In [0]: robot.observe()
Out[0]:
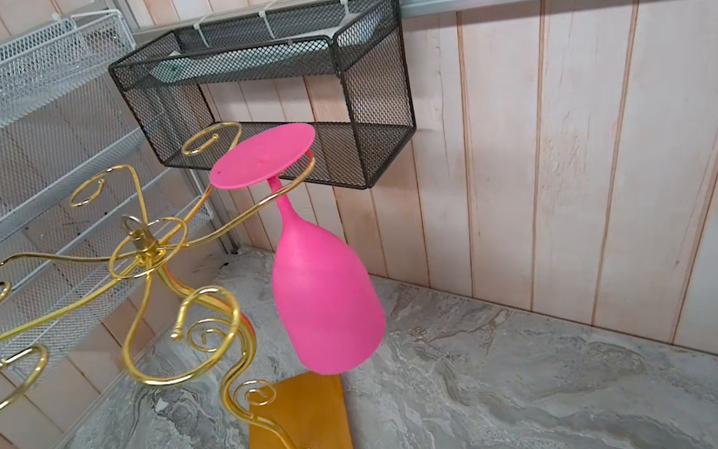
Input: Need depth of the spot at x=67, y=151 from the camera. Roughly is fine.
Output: About 59 centimetres
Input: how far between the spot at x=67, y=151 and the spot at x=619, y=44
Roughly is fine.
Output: About 68 centimetres
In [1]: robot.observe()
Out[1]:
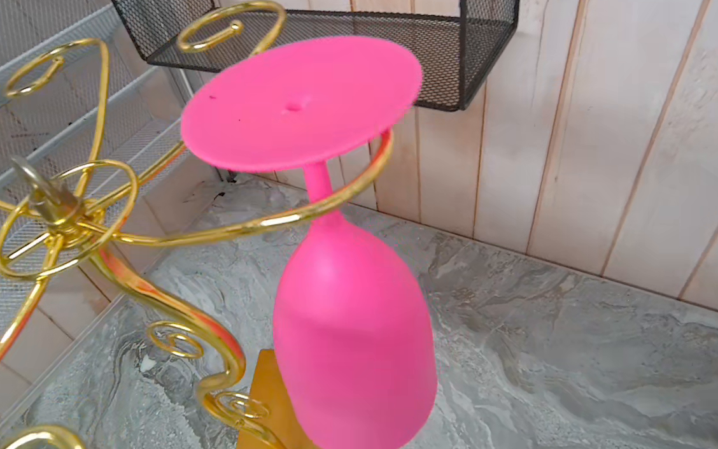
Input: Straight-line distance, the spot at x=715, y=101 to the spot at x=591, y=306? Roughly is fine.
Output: About 20 centimetres
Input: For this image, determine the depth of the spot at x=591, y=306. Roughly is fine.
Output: About 45 centimetres
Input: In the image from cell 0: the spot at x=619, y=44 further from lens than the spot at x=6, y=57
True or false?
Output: False
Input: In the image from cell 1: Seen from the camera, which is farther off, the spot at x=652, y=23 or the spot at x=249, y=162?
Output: The spot at x=652, y=23
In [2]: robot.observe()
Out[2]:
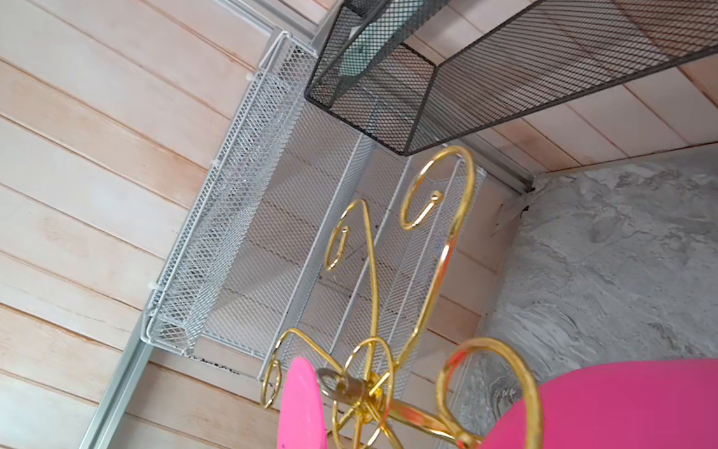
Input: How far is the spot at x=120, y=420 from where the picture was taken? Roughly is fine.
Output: About 51 centimetres
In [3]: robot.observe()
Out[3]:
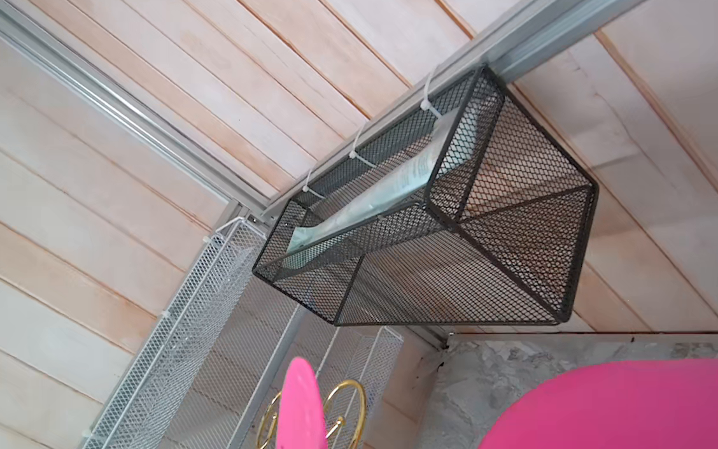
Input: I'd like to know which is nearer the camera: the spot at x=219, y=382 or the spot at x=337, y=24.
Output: The spot at x=337, y=24
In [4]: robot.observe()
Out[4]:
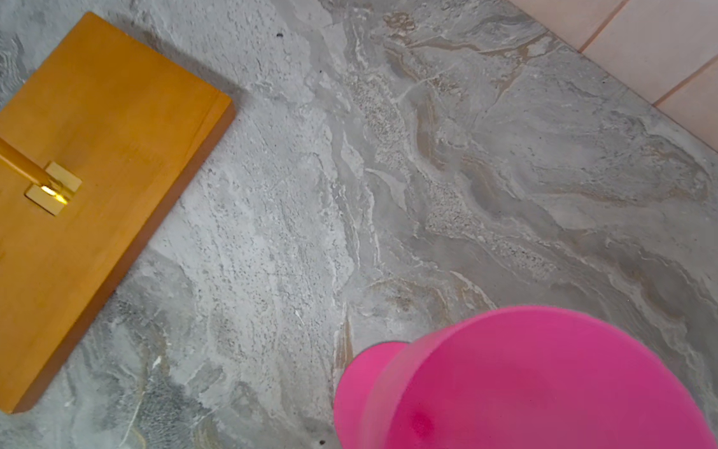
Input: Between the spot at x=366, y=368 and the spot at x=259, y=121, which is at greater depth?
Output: The spot at x=259, y=121
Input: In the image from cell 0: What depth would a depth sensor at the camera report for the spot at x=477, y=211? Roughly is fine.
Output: About 55 centimetres
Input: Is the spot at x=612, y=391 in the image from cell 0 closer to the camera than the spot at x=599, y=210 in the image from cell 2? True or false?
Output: True
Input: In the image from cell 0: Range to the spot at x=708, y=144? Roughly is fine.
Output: About 40 centimetres
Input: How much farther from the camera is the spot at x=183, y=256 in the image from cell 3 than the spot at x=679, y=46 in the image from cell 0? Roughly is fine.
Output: 25 centimetres
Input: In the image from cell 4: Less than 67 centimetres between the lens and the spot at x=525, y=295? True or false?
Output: True
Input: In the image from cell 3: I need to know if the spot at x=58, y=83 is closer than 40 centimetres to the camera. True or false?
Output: False
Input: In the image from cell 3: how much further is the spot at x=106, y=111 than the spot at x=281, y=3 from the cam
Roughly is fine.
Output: About 21 centimetres
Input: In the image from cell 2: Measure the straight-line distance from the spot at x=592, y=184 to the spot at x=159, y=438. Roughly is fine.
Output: About 64 centimetres
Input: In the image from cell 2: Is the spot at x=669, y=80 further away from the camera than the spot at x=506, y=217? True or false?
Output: False
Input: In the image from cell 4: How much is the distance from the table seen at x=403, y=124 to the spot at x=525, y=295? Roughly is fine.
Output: About 14 centimetres
